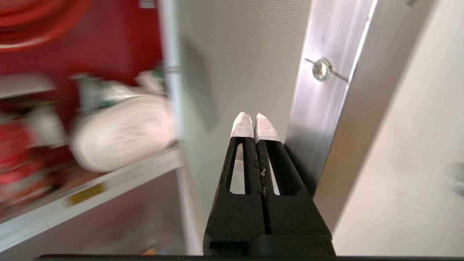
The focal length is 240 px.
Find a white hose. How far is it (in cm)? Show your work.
Position in the image: (124, 133)
Endpoints: (74, 154), (172, 113)
Apparent size = sqrt((172 - 74)^2 + (154 - 113)^2) = 106 px
Physical size: about 28.1 cm
Distance from the camera = focal length * physical size / apparent size = 240 * 28.1 / 106 = 63.6 cm
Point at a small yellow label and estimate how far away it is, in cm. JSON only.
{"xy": [78, 198], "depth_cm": 60.3}
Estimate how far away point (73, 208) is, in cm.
60.6
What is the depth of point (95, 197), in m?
0.634
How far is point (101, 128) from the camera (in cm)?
61.4
